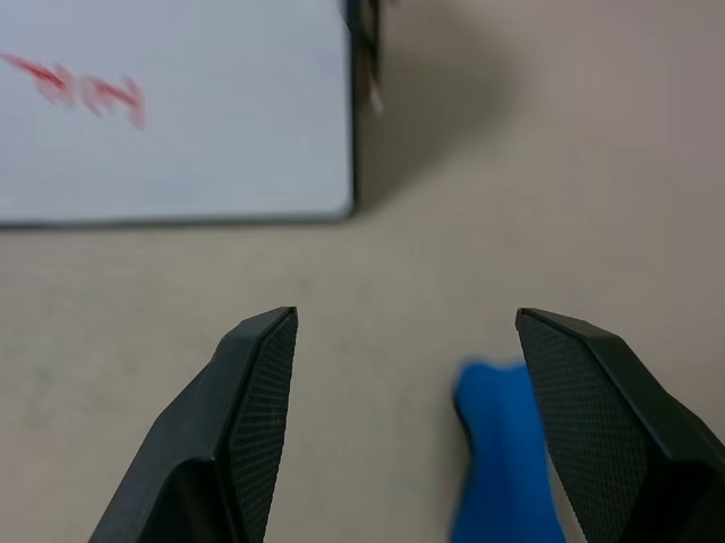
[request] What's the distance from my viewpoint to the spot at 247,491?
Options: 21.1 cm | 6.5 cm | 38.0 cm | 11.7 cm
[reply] 6.5 cm
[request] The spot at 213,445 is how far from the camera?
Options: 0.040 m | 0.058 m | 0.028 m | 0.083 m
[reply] 0.058 m
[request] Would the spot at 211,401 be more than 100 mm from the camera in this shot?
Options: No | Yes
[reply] No
